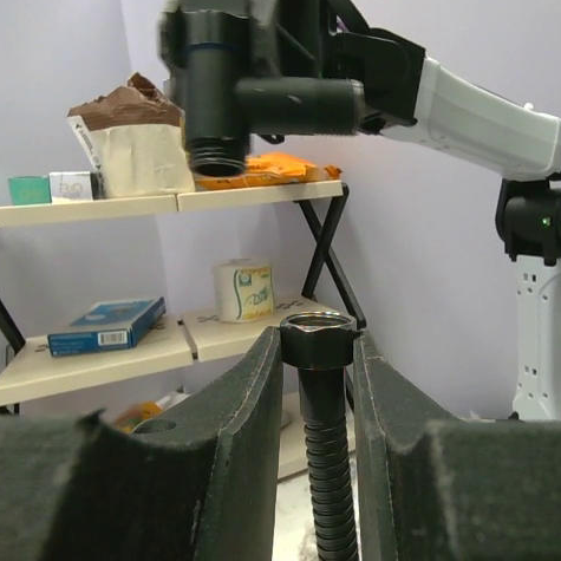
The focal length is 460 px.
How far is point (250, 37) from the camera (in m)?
0.160
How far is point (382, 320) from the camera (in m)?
0.914
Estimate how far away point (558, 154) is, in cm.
42.6
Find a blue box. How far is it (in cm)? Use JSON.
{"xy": [115, 325], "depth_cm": 66.3}
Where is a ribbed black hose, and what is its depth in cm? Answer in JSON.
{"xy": [330, 481], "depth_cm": 14.7}
